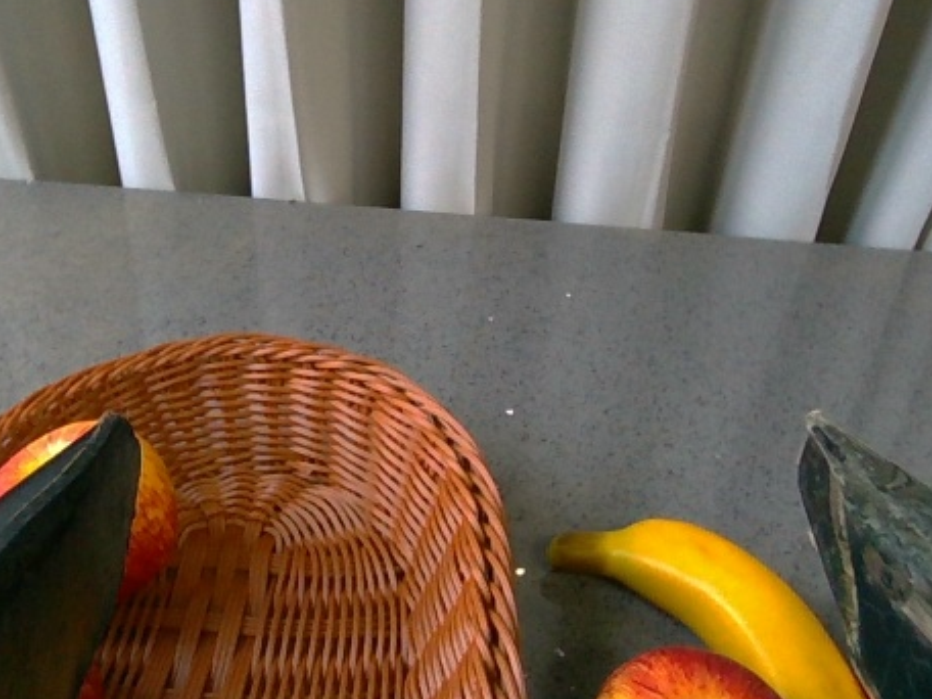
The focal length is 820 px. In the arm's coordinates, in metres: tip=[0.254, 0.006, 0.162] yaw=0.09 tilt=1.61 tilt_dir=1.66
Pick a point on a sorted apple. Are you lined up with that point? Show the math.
Sorted apple: pixel (158, 514)
Where the gripper would land if lowered straight down: below the image
Offset right in the image ≈ -0.093 m
Offset up in the image ≈ 0.159 m
Image right, in the arm's axes = (cos(yaw), sin(yaw)) = (cos(0.09), sin(0.09)) = (0.996, 0.090)
Image up, in the arm's axes = (-sin(yaw), cos(yaw)) = (-0.090, 0.996)
Move = offset right × image right + offset up × image up = -0.093 × (0.996, 0.090) + 0.159 × (-0.090, 0.996) = (-0.107, 0.150) m
Goal = tip + move = (0.254, 0.006) + (-0.107, 0.150) = (0.147, 0.156) m
Distance to move = √((-0.107)² + 0.150²) = 0.184 m
Lined up (within 0.02 m)? 0.184 ≥ 0.02, so no
